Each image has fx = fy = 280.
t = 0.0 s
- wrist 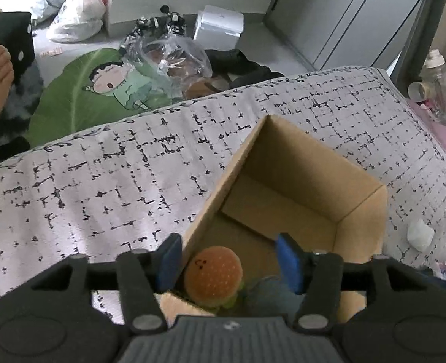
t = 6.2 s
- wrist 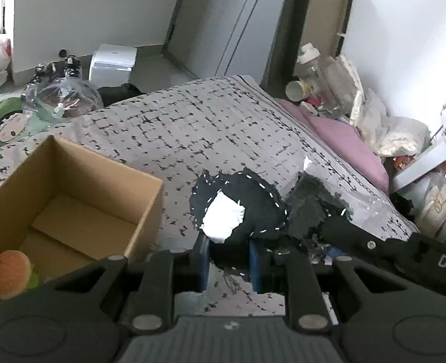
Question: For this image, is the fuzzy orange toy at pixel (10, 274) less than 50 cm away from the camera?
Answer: yes

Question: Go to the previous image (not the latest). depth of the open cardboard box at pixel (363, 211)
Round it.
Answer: 29 cm

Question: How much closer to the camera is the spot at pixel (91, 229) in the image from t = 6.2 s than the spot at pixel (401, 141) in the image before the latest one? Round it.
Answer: 15 cm

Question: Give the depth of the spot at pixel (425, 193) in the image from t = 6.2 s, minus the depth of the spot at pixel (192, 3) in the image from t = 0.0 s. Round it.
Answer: -37 cm

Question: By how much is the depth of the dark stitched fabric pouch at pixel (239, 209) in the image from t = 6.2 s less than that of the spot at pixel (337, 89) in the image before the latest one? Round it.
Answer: 36 cm

